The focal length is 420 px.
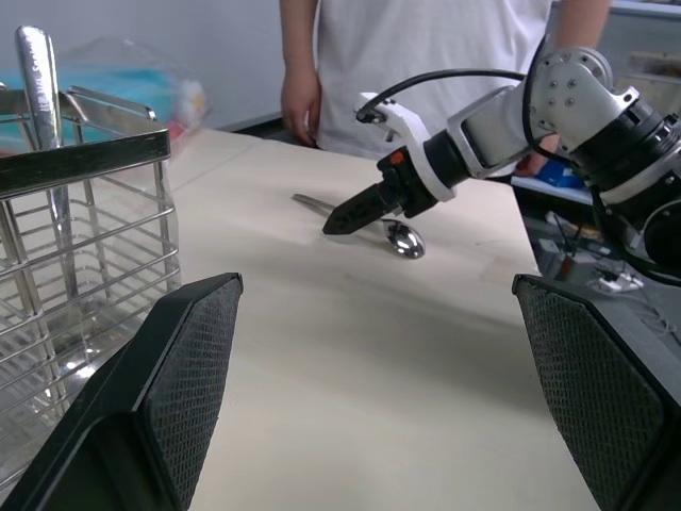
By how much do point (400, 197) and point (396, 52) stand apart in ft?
1.449

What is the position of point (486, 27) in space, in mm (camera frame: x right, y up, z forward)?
(234, 371, 664)

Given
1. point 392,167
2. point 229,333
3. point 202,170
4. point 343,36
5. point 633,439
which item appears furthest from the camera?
point 343,36

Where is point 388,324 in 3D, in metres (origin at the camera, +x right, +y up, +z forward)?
(0.034, -0.047, 0.296)

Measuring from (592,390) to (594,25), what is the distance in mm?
830

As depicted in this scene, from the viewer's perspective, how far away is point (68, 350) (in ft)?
0.552

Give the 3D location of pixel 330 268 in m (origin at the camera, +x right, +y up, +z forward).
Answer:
(-0.009, -0.009, 0.353)

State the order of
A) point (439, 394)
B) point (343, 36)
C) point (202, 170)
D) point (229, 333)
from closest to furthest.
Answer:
1. point (229, 333)
2. point (439, 394)
3. point (202, 170)
4. point (343, 36)

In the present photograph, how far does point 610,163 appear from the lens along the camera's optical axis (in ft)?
0.931

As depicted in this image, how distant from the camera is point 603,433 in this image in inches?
2.67

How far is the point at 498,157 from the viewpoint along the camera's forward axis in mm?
331

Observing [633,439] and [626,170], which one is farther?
[626,170]

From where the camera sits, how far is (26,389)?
0.158 metres

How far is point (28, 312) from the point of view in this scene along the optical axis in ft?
0.484

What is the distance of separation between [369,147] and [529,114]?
493 millimetres

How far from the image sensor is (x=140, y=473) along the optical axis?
0.194 feet

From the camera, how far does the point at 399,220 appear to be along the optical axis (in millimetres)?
445

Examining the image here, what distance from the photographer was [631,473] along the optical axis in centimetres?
6.2

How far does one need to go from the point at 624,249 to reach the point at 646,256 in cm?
1.7

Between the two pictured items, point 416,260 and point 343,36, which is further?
point 343,36

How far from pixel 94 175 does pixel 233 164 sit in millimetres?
446

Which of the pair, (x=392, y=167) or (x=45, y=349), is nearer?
(x=45, y=349)

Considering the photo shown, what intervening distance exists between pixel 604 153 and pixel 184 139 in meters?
0.546
